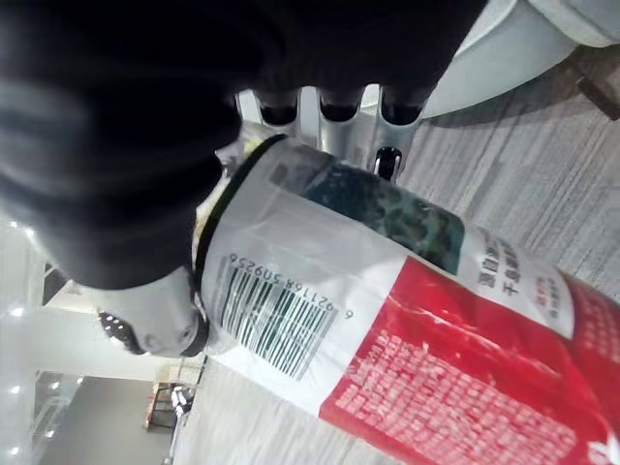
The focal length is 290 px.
Relative to the camera, the surface at column 487, row 260 sits at a depth of 87 mm.
The surface at column 563, row 314 is at a depth of 81 mm.
The surface at column 500, row 365 sits 73 mm from the camera.
Along the camera's viewing axis, the surface at column 258, row 312 is 83 mm out.
The surface at column 279, row 371 lies at roughly 87 mm from the camera.
From the surface at column 279, row 371 to the surface at column 500, row 365 it is 58 mm.
Going straight from the surface at column 563, row 314 to the surface at column 574, row 203 covers 541 mm.
